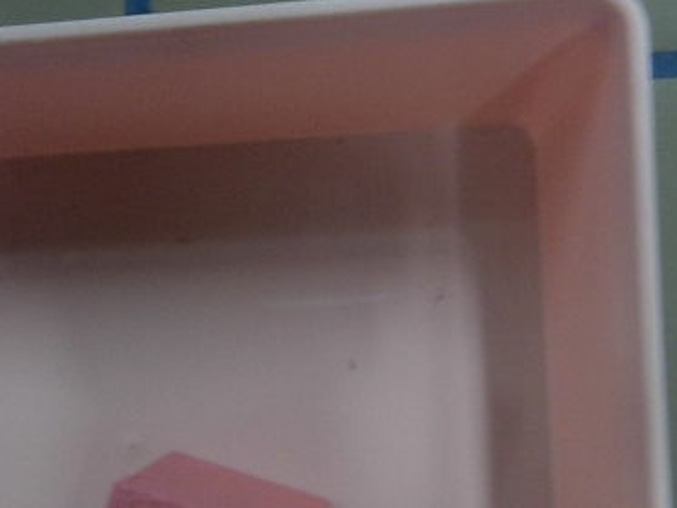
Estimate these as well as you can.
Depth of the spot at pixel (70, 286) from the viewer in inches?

12.5

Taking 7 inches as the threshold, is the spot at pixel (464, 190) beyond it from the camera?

Yes

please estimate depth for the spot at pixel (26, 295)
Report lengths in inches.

12.6

